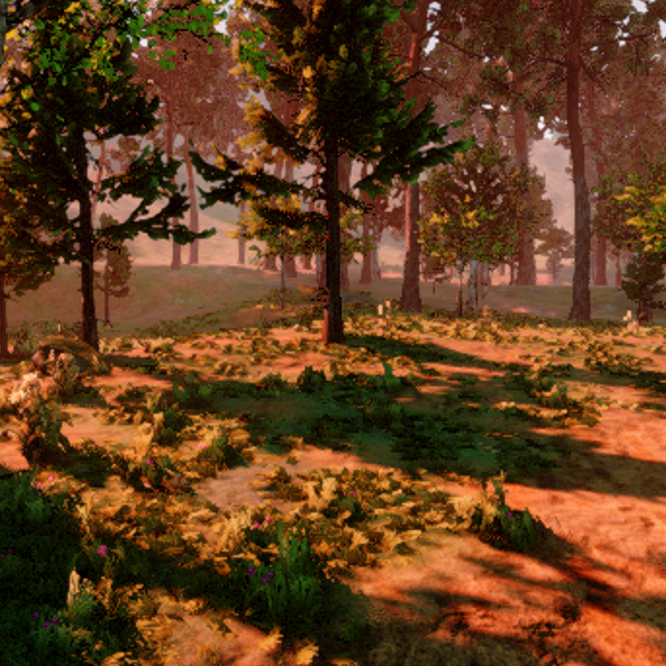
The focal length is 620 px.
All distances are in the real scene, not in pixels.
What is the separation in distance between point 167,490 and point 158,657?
287cm

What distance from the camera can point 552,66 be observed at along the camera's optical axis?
5643cm

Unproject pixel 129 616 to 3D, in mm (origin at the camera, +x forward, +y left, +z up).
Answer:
(4159, 1389, -1886)

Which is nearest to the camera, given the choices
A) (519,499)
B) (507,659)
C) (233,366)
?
(507,659)

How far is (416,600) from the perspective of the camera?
4.75 metres

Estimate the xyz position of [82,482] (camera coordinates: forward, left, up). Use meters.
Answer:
(6.72, 2.81, -1.65)

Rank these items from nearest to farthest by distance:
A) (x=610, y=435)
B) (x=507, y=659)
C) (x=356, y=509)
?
1. (x=507, y=659)
2. (x=356, y=509)
3. (x=610, y=435)

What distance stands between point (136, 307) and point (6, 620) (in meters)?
38.6

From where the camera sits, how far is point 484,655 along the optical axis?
4186mm

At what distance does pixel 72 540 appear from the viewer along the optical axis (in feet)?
15.7

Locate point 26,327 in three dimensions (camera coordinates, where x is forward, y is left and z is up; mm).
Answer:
(18755, 9852, 202)

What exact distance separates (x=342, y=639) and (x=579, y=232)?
1274 inches

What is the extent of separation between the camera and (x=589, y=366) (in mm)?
14807

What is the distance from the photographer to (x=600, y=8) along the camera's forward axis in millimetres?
33279

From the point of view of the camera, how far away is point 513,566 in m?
5.44

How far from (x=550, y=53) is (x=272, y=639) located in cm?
3725

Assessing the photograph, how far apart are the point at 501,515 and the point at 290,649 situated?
8.53 ft

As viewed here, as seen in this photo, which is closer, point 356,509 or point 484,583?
point 484,583

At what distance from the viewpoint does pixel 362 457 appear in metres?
8.29

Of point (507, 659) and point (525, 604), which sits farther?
point (525, 604)

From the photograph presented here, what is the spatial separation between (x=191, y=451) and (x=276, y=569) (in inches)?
154

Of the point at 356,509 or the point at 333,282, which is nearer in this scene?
the point at 356,509

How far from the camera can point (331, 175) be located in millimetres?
15251
